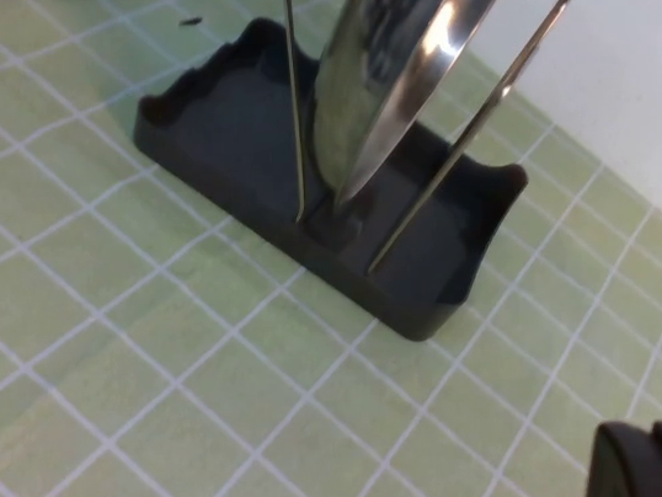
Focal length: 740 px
Weighing pixel (382, 485) against the rack at (230, 150) for camera distance, the nearer is pixel (382, 485).
The camera is separated from pixel (418, 255) by 17.6 inches.
Of pixel (175, 154) and pixel (546, 292), nearest the camera position is pixel (175, 154).
In camera coordinates, pixel (474, 388) has a depth of 15.7 inches.
The range from the camera to pixel (516, 400) is 15.9 inches.
The picture puts pixel (389, 362) at a depth of 15.3 inches.
